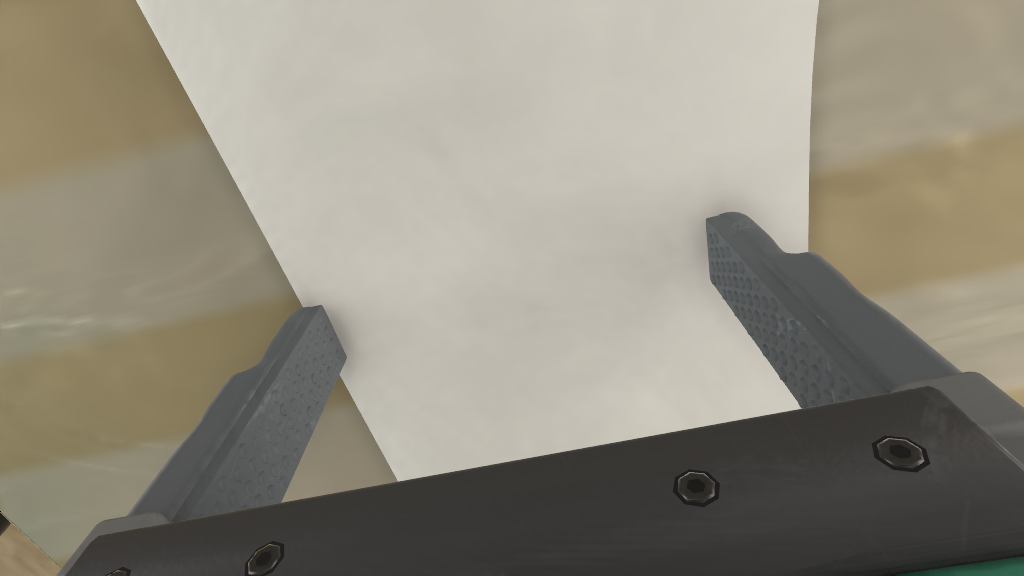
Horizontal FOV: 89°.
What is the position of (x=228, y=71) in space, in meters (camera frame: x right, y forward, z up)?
(-0.064, 0.118, 0.049)

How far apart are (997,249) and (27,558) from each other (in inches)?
82.00

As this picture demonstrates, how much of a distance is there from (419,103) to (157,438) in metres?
0.179

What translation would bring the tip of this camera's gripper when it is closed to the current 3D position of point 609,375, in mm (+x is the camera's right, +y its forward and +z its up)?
(31, 18, -27)

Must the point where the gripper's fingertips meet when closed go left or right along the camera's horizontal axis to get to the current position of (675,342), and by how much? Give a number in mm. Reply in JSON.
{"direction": "right", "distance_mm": 52}

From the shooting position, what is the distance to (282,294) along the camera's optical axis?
0.584ft

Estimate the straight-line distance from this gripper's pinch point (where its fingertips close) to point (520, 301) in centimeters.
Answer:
0.7

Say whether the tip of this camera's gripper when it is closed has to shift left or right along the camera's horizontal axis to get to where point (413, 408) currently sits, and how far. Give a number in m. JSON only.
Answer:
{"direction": "left", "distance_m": 0.033}

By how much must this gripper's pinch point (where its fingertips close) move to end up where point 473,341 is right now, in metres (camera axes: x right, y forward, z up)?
(-0.013, 0.011, -0.016)

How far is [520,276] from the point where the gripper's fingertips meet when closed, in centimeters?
0.6

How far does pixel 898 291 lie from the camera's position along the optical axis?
0.586ft

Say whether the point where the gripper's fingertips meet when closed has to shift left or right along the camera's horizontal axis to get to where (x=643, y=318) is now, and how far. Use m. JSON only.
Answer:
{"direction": "right", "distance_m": 0.040}

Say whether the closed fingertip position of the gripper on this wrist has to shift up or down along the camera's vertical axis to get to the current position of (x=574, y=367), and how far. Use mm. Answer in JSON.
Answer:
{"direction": "down", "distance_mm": 25}

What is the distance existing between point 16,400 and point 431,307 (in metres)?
0.174

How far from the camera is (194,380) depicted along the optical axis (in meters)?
0.196

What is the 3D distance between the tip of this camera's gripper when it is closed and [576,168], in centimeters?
3.9

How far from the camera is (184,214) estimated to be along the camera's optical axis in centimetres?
16.4

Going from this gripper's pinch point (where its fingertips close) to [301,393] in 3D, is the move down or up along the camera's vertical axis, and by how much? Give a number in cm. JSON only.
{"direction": "down", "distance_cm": 2.6}

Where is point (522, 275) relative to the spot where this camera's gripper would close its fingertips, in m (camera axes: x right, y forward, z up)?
(0.003, 0.003, 0.005)

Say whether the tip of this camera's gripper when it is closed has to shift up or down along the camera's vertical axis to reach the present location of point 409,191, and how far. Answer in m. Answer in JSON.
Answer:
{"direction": "up", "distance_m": 0.027}
